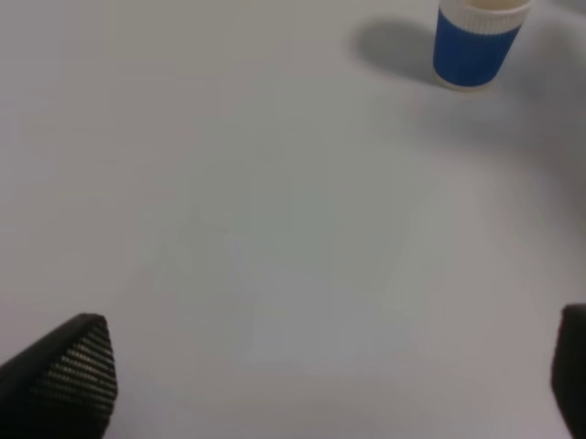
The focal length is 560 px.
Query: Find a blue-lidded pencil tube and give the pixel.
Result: not in the image
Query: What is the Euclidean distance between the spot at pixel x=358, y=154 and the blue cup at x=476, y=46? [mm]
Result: ~126 mm
